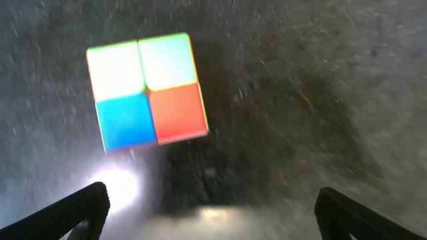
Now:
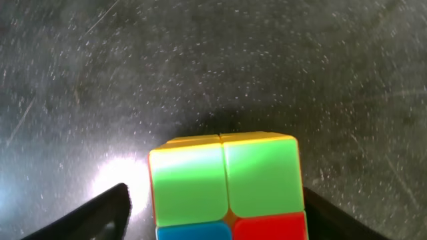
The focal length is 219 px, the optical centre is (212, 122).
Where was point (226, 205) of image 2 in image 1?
[143, 82]
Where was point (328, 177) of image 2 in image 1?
[245, 93]
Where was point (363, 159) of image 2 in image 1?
[271, 78]
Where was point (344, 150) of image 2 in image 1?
[256, 72]
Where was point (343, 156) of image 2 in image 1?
[255, 76]
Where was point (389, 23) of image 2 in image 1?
out of view
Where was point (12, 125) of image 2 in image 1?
out of view
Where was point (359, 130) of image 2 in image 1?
[265, 56]
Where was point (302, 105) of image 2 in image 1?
[220, 40]
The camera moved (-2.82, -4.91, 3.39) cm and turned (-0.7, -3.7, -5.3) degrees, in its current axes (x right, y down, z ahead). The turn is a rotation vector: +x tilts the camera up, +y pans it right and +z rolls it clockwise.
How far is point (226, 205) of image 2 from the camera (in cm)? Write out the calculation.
Match in image 1: (143, 82)
Lens distortion: small
Without the rotation = (143, 82) rotated by (0.7, 3.7, 5.3) degrees = (162, 74)
Parallax in y = 74 - 205 = -131 px
Pixels from centre = 74 - 122 = -48 px
Depth = (focal length * move down - pixels from centre * move ahead) / parallax = (219 * (-4.91) - (-48) * 3.39) / (-131) = (-1075.29 - (-162.72)) / (-131) = -912.57 / (-131) = 7.0 cm
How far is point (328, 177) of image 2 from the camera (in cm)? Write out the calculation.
Match in image 1: (245, 93)
Lens distortion: small
Without the rotation = (245, 93) rotated by (0.7, 3.7, 5.3) degrees = (262, 94)
Parallax in y = 94 - 177 = -83 px
Pixels from centre = 94 - 122 = -28 px
Depth = (focal length * move down - pixels from centre * move ahead) / parallax = (219 * (-4.91) - (-28) * 3.39) / (-83) = (-1075.29 - (-94.92)) / (-83) = -980.37 / (-83) = 11.8 cm
